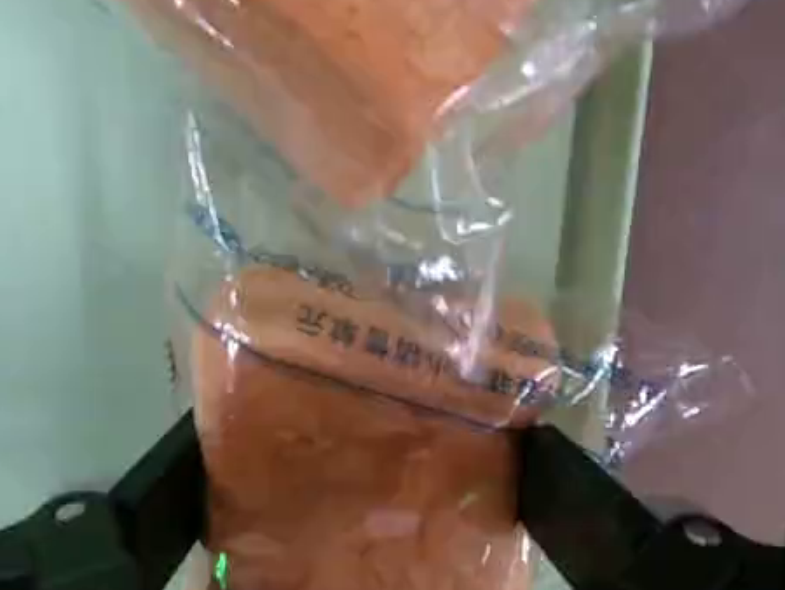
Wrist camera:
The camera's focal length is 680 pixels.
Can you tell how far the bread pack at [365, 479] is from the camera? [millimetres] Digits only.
118
